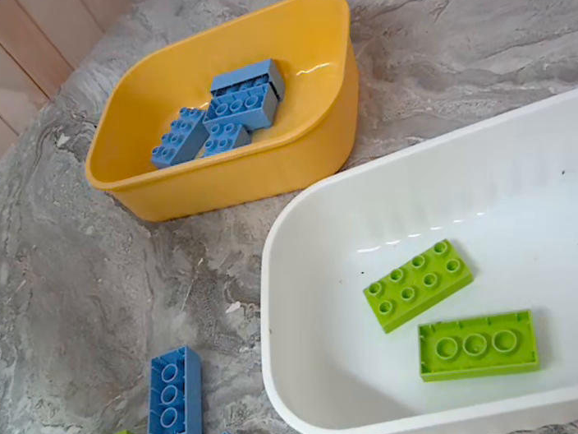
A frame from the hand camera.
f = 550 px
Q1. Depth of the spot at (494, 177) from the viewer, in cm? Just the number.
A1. 35.2

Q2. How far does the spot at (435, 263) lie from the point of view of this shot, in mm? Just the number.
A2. 354

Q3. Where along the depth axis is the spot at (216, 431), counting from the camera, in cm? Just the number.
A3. 36.1

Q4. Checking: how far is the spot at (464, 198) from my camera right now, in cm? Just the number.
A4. 36.3

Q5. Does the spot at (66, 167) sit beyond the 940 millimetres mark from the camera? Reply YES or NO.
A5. NO

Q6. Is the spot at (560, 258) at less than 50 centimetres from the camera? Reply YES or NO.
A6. YES

